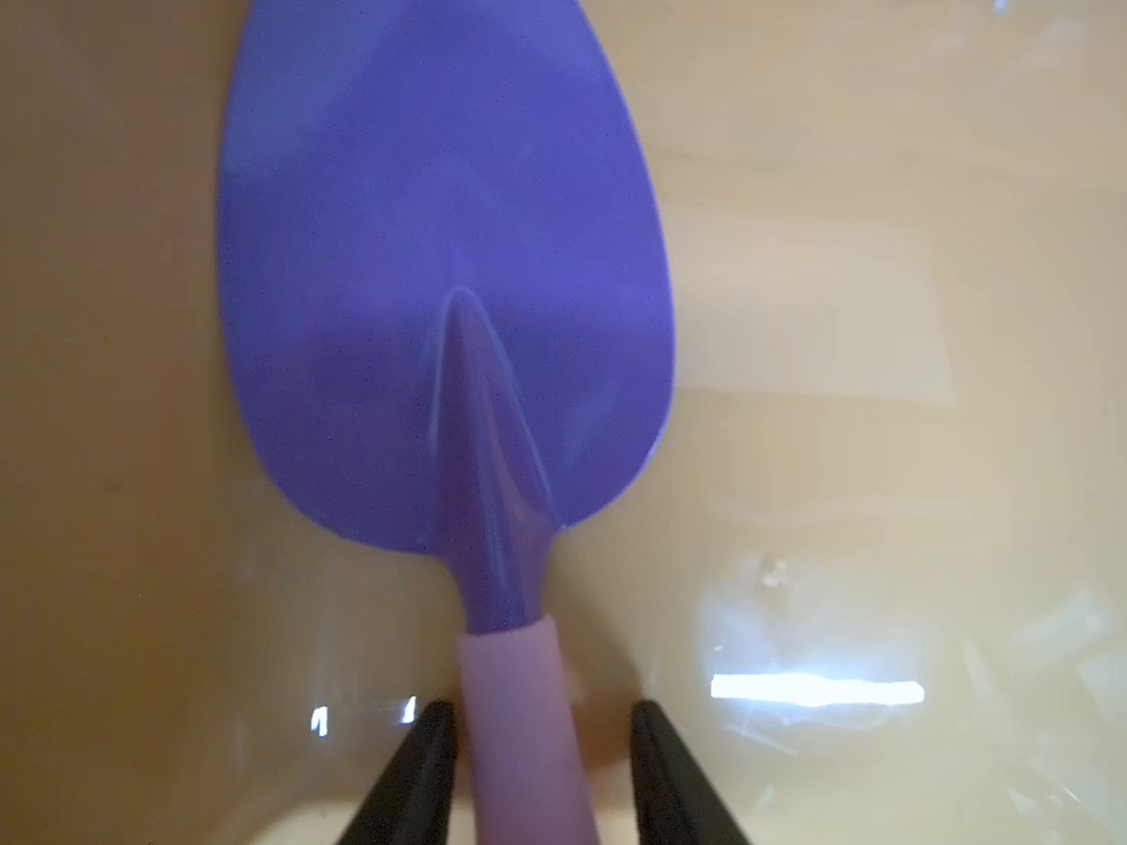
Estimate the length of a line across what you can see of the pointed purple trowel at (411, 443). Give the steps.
Actual size ≈ 7.2 cm
Opposite edges: (253, 443), (655, 443)
Size in pixels = 655 − 253 = 402 px
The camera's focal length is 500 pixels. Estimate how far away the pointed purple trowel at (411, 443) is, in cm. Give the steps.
Distance = focal length × actual size / size in pixels = 500 × 7.2 / 402 = 9.0 cm
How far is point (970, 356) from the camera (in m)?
0.089
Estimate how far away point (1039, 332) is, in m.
0.088
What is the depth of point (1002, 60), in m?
0.084
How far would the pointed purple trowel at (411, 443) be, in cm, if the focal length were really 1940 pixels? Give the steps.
Distance = focal length × actual size / size in pixels = 1940 × 7.2 / 402 = 34.7 cm
